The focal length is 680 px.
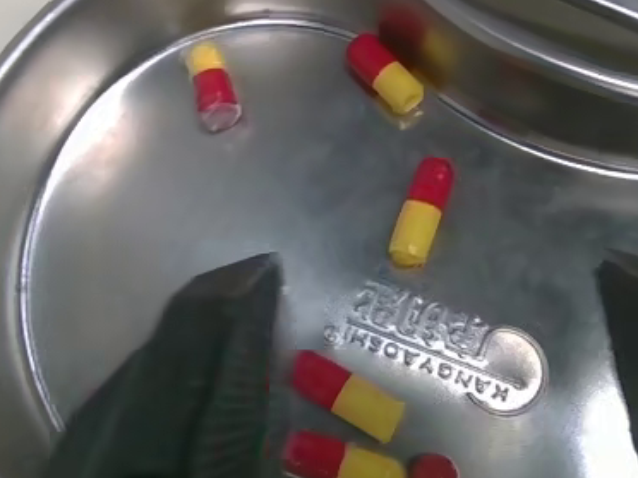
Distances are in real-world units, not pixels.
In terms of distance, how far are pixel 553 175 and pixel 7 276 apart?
0.100 metres

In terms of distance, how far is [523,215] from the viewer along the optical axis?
12.3 cm

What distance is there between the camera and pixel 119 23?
130mm

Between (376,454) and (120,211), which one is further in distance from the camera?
(120,211)

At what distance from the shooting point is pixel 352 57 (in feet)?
0.436

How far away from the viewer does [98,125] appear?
13.4 cm

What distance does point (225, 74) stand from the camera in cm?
13.6

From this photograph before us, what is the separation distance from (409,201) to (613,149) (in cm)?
3.9

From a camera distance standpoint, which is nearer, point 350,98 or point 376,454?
point 376,454

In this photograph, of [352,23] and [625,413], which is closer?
[625,413]

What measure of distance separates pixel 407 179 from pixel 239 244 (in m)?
0.034

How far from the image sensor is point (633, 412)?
99mm

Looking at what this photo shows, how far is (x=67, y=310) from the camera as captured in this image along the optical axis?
4.93 inches

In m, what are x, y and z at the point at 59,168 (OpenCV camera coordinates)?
(-0.049, -0.013, 0.131)

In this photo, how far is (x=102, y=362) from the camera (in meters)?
0.123

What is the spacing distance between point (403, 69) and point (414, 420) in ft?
0.218

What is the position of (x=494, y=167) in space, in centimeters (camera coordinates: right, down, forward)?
(3.4, -1.4, 12.6)

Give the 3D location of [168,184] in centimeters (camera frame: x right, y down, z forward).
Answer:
(-2.9, -1.1, 13.3)

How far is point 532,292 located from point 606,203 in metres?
0.022

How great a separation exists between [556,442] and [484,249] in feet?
0.117

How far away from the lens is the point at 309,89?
13.5 cm
